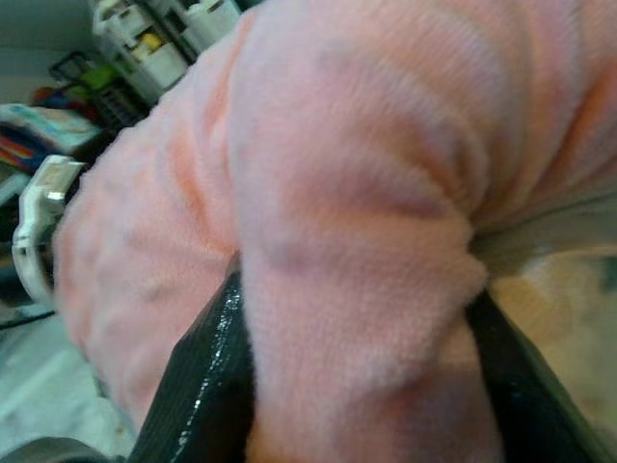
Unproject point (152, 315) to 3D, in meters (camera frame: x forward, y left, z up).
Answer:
(0.108, 0.043, -0.023)

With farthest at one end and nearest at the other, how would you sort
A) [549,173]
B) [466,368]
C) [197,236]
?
[197,236] > [549,173] > [466,368]

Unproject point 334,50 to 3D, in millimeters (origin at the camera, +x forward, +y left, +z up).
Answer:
(60, -4, 28)

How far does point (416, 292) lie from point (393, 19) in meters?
0.043

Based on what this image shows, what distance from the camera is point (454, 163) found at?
63 millimetres

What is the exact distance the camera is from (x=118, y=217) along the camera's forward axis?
12.4 centimetres

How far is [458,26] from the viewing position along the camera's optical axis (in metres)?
0.062

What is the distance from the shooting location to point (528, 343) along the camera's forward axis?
2.40 inches

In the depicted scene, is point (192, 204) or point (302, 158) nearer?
point (302, 158)

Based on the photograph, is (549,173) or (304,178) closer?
(304,178)

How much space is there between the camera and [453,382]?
0.184 feet

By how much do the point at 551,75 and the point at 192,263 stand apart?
0.297 ft

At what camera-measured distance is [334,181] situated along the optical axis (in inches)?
2.22

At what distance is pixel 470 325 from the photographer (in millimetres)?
61

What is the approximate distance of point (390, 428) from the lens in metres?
0.054

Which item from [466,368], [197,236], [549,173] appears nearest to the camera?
[466,368]

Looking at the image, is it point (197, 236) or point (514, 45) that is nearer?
point (514, 45)

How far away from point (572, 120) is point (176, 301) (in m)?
0.099

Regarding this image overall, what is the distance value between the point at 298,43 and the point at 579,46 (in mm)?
49

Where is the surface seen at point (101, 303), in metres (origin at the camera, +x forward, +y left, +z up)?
(0.125, 0.066, -0.022)

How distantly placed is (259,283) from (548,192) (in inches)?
2.59

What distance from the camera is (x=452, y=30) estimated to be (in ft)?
0.204

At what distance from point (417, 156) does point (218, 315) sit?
40mm
